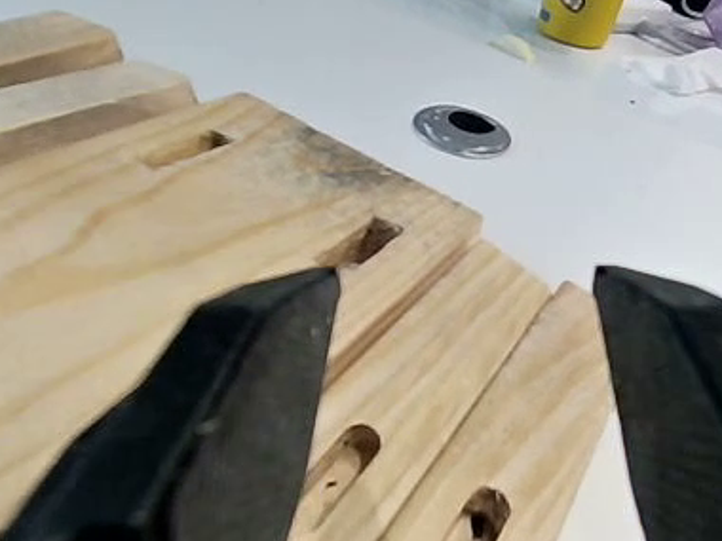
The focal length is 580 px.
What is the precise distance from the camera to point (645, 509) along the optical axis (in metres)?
0.078

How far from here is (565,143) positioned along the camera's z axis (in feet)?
1.123

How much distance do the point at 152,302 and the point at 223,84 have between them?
0.199m

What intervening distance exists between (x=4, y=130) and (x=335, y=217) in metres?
0.116

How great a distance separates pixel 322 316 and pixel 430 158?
0.721ft

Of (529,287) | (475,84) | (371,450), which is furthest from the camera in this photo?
(475,84)

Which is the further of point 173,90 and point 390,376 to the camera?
point 173,90

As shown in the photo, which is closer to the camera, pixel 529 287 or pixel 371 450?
pixel 371 450

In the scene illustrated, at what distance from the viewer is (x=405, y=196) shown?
0.743 ft

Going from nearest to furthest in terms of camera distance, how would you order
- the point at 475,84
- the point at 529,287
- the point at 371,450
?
the point at 371,450, the point at 529,287, the point at 475,84

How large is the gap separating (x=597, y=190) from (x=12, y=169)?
0.260 m

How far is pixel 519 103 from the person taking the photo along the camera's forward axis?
378 mm

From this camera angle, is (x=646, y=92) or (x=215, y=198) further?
(x=646, y=92)

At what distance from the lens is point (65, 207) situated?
0.637 ft

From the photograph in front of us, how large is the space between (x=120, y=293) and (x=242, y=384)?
11.3 cm

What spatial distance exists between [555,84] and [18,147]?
34.1 centimetres

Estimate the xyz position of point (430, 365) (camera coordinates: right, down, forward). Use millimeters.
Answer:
(20, 28, 168)

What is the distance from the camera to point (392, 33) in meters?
0.437

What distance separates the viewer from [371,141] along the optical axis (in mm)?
308

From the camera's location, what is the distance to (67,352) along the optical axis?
0.503ft

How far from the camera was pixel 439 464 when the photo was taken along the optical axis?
0.476 feet

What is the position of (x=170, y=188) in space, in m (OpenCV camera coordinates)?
(-0.064, -0.028, 0.209)

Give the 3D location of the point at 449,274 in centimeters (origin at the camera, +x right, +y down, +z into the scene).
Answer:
(3.1, 0.1, 19.8)
